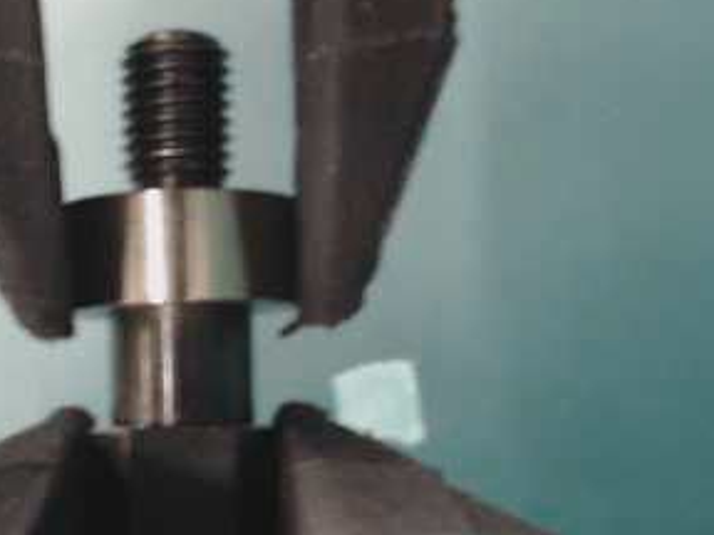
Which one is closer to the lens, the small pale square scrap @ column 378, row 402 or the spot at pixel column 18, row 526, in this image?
Looks like the spot at pixel column 18, row 526.
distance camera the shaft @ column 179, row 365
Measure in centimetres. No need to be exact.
Its depth is about 15 cm.
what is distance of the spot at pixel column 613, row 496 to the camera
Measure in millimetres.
227 mm from the camera.
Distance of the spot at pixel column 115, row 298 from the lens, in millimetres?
Roughly 152 mm.
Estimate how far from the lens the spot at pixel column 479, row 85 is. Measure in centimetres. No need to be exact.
Somewhere near 26 cm.
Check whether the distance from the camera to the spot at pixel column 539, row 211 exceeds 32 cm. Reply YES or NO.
NO.
